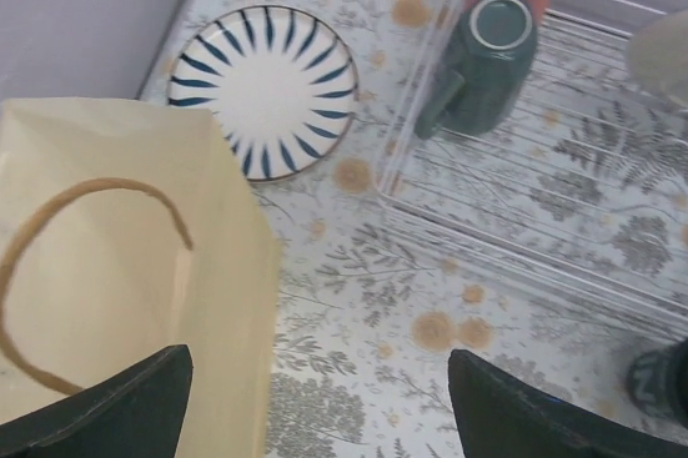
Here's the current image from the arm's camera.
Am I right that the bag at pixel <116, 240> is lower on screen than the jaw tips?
No.
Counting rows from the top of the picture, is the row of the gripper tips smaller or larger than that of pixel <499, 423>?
Smaller.
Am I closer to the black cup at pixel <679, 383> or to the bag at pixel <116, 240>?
The bag.
